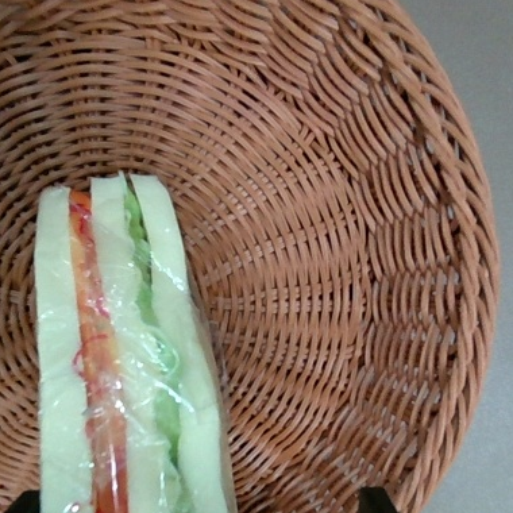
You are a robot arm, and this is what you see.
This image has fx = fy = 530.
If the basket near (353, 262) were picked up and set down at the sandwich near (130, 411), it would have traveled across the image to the left.
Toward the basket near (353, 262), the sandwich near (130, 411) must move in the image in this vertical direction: up.
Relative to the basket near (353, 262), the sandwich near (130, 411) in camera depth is closer.
